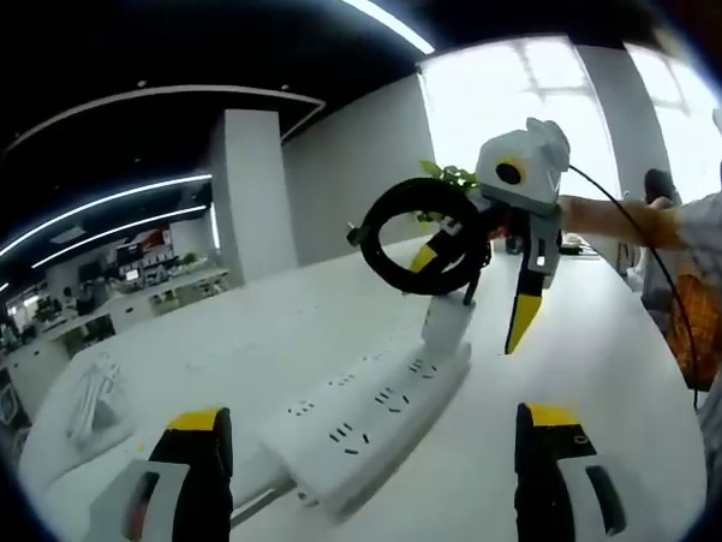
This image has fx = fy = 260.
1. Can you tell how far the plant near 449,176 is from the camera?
Roughly 879 mm.
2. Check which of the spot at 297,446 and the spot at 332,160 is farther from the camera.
The more distant is the spot at 332,160.
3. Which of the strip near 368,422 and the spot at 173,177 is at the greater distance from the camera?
The more distant is the spot at 173,177.
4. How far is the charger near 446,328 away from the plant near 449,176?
That's roughly 823 mm.
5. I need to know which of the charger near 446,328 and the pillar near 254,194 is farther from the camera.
The pillar is deeper.
